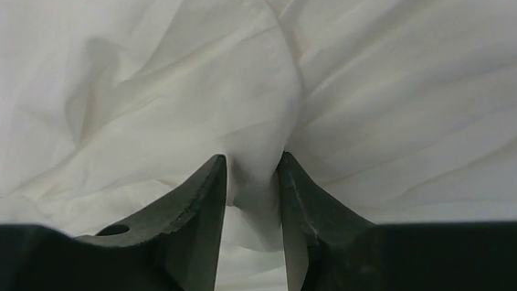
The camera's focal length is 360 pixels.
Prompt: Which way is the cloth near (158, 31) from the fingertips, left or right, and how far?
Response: 3.7 cm to the left.

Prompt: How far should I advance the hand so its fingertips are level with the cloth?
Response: 3.7 cm.

